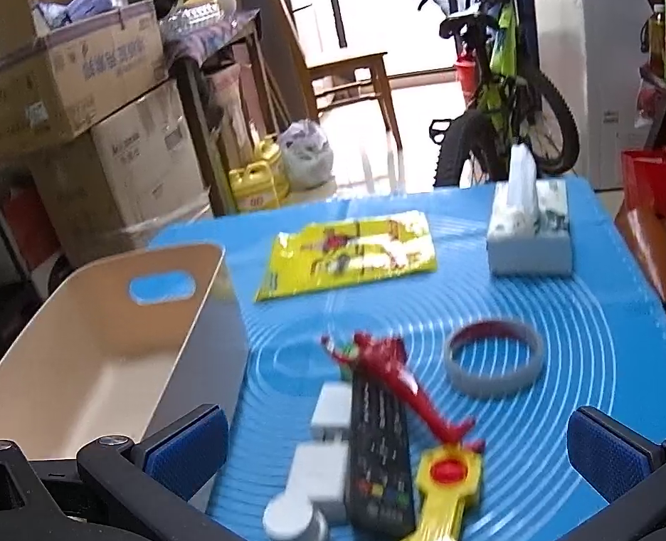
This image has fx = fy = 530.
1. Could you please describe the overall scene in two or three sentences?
A table with a blue covering holds an open cream-coloured bin, a remote control, a red toy figure, a roll of tape and several other small items. Behind it is a cluttered room with stacked cardboard boxes, a wooden chair and a bicycle. Bright light comes in from the far end of the room.
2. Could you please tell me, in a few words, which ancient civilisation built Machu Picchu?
The Inca civilisation.
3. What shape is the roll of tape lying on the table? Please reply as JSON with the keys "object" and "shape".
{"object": "roll of tape", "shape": "ring"}
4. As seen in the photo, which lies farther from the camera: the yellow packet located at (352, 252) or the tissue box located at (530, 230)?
The yellow packet
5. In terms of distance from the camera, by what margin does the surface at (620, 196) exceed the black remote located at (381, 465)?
1.167 m
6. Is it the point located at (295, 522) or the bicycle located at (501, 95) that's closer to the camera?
The point located at (295, 522)
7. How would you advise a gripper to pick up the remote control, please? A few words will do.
Grip it gently across its narrow sides.
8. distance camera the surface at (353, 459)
0.357 m
